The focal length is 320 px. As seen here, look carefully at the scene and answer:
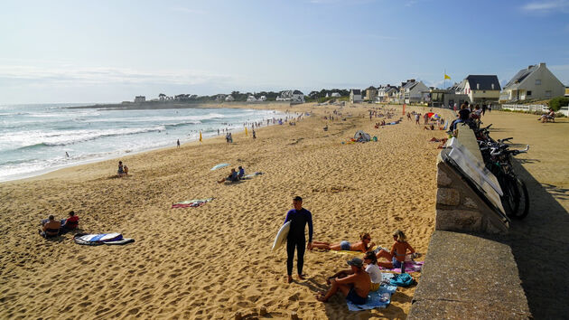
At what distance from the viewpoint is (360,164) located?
14.4 m

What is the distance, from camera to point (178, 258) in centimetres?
721

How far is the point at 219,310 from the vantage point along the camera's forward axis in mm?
4871

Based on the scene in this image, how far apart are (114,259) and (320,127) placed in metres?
36.6

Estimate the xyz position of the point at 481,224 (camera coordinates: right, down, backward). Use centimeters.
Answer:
(252, 83, -409)

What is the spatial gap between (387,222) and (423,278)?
4529 mm

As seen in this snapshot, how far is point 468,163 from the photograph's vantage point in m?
4.59

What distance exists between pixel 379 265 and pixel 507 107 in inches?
1745

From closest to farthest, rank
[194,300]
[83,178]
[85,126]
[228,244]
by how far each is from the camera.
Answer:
[194,300] → [228,244] → [83,178] → [85,126]

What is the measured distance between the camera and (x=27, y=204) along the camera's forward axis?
42.6ft

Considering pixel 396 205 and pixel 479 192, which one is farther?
pixel 396 205

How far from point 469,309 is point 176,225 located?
330 inches

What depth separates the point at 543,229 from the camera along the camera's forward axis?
17.6 feet

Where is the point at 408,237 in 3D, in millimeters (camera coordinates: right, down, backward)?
(2528, 1572, -6516)

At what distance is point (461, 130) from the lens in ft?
29.6

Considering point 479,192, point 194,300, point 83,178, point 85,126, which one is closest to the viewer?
point 479,192

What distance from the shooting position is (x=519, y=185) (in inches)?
235

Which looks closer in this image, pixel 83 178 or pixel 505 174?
pixel 505 174

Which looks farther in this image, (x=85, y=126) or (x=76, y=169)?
(x=85, y=126)

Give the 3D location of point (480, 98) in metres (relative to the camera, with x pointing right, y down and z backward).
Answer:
(34.16, -10.60, -55.66)

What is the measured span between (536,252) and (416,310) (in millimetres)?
3172

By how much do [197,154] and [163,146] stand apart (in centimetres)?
847

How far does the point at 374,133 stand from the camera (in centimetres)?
2842
